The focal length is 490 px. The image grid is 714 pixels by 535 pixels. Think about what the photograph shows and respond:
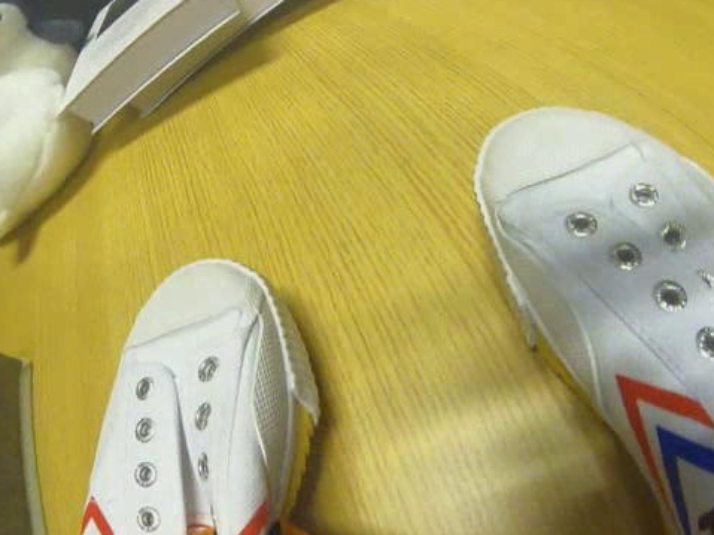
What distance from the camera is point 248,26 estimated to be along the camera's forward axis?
338 millimetres

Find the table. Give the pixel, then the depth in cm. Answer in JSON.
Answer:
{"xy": [413, 234], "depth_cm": 21.1}

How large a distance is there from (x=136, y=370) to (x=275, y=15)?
358mm

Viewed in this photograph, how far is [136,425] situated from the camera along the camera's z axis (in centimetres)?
15.0

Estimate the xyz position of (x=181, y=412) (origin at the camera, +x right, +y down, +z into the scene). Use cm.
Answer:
(-5.8, 5.5, 14.8)

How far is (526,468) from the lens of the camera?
147 mm

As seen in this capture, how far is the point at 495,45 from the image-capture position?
0.819 ft

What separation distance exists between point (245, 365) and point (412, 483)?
0.258 ft

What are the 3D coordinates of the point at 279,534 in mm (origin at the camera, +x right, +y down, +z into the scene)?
(-18, 85, 116)

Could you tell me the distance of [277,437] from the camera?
0.442ft

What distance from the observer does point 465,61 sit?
0.25 meters

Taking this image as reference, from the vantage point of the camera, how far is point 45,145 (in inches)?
12.71

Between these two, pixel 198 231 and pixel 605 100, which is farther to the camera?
pixel 198 231

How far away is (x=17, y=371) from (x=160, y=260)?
0.443 ft

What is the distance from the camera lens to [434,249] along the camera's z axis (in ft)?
0.67

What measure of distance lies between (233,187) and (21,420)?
214 millimetres

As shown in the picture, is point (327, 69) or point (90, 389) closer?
point (90, 389)
